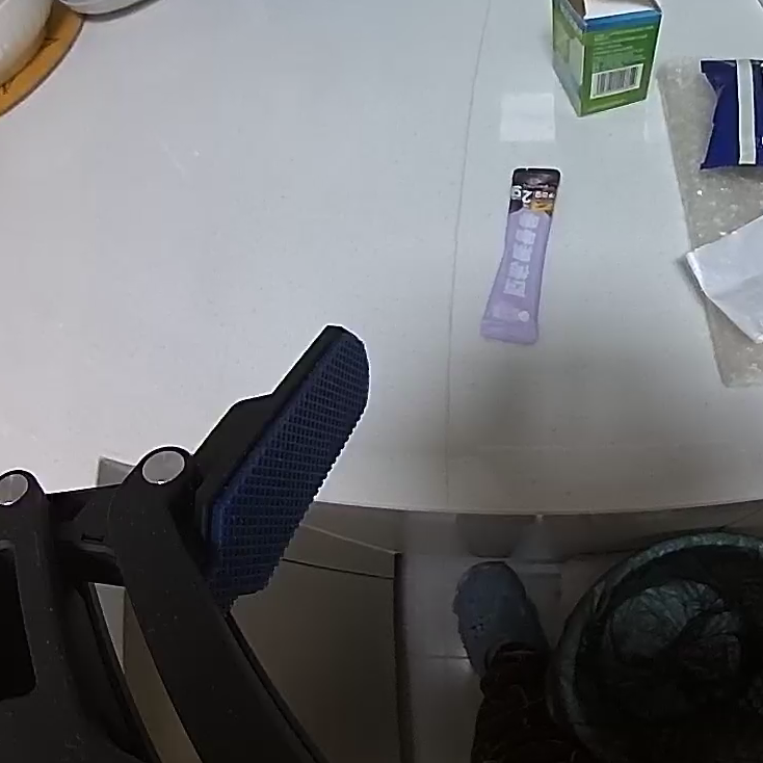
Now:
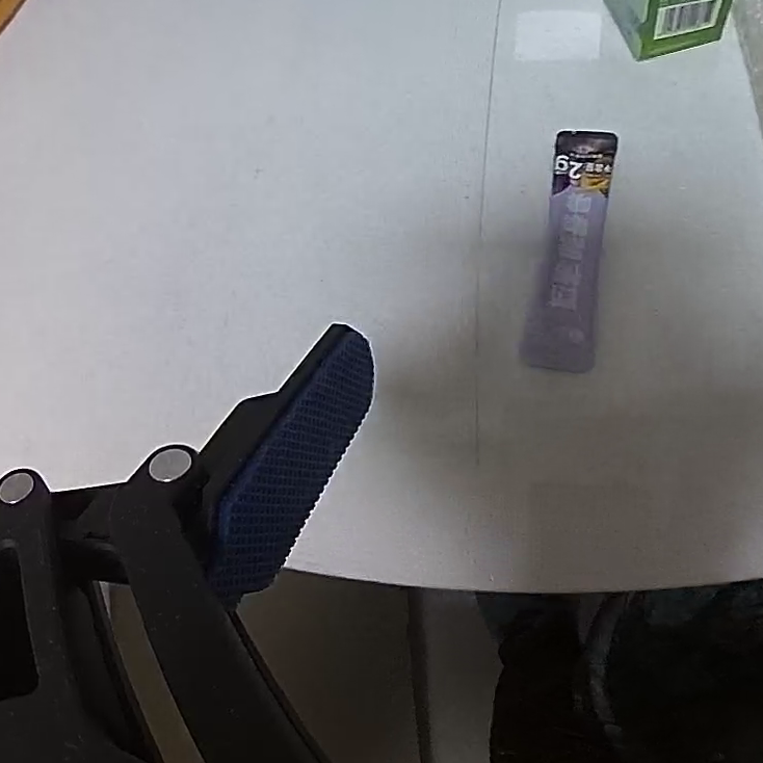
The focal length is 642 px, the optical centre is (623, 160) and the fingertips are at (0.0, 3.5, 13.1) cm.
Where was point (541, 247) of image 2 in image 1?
[499, 252]
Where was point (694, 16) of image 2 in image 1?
[622, 79]
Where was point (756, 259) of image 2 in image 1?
[666, 262]
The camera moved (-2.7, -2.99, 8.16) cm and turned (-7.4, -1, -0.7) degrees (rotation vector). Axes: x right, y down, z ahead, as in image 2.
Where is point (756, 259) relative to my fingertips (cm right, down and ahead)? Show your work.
Match in image 1: (666, 262)
Lens distortion: small
With the camera's turn undone = (666, 262) rotated by (7.4, 1, 0.7) degrees = (676, 179)
Parallax in x = 676 - 756 = -80 px
Pixels from centre = 676 - 623 = 53 px
Depth = (focal length * move right - pixels from centre * move ahead) / parallax = (642 * (-2.7) - 53 * 8.16) / (-80) = (-1733.4 - 432.48) / (-80) = -2165.88 / (-80) = 27.1 cm
Right of the camera ≈ 5.7 cm
Down from the camera ≈ 4.3 cm
Offset = (right, down, depth) - fingertips = (5.7, 4.3, 27.1) - (0.0, 3.5, 13.1) = (5.7, 0.8, 14.0) cm
Would closing now pinch that exact spot? no
